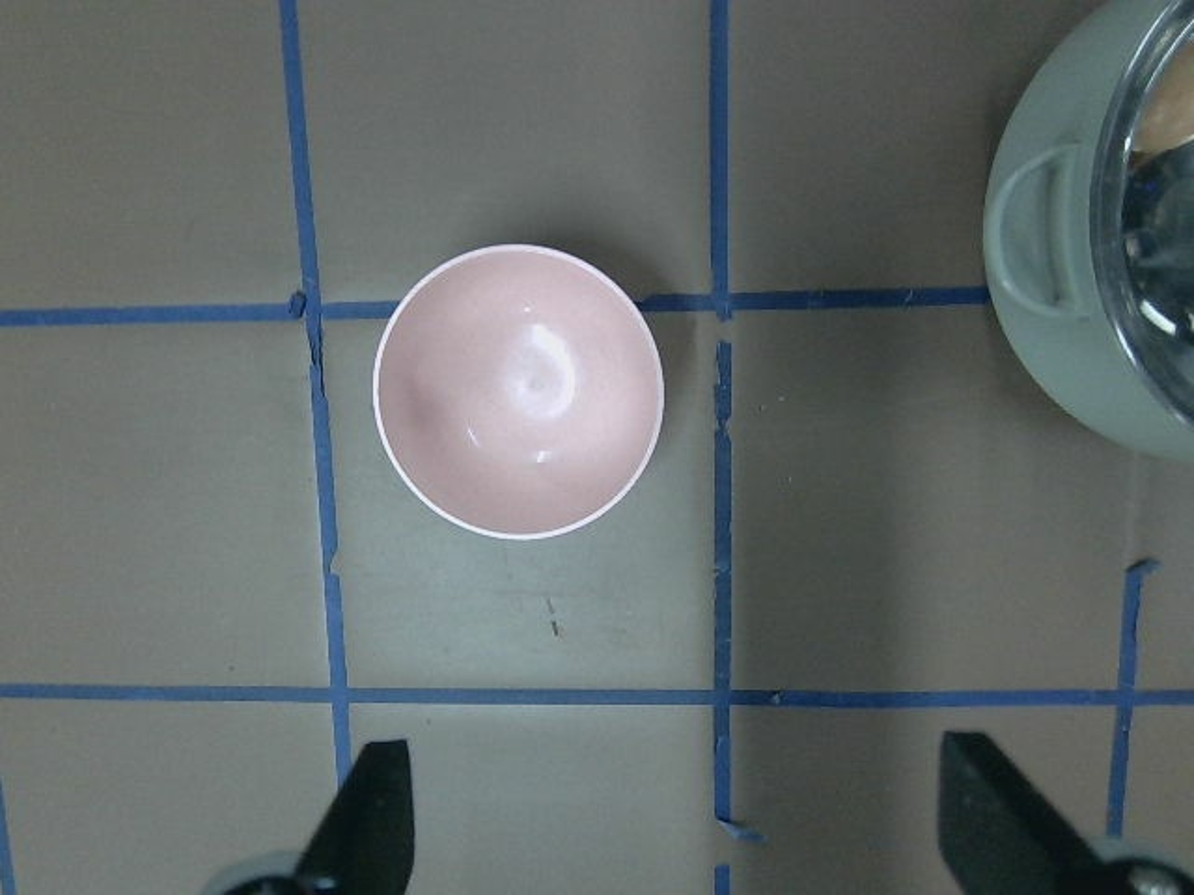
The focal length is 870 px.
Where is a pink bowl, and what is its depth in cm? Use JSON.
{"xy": [519, 373], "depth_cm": 49.9}
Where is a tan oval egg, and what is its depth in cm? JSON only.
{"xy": [1166, 122], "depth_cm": 40.1}
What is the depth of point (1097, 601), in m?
0.508
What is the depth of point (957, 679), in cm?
52.1
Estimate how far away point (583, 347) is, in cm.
49.0
